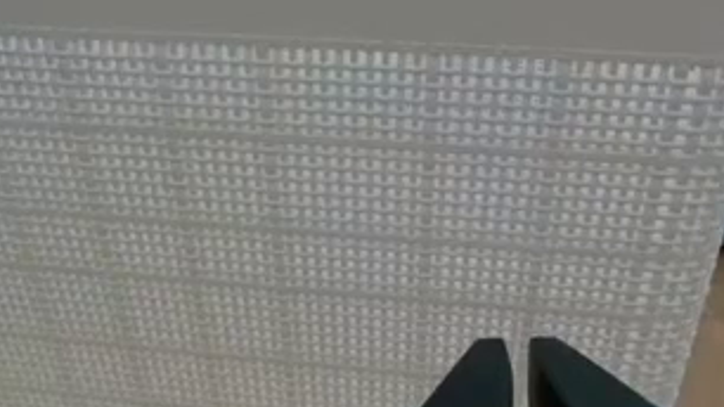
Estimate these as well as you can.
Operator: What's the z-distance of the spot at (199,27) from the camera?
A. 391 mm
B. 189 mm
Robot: B.
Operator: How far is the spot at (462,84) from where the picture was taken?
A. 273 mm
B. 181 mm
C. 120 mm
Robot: B.
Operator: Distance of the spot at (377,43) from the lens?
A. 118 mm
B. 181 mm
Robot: B.
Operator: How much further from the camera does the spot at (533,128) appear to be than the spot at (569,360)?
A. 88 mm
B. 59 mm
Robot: A.
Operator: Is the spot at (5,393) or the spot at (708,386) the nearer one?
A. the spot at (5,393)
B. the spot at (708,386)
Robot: A.
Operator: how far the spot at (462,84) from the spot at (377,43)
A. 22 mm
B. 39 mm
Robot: A.
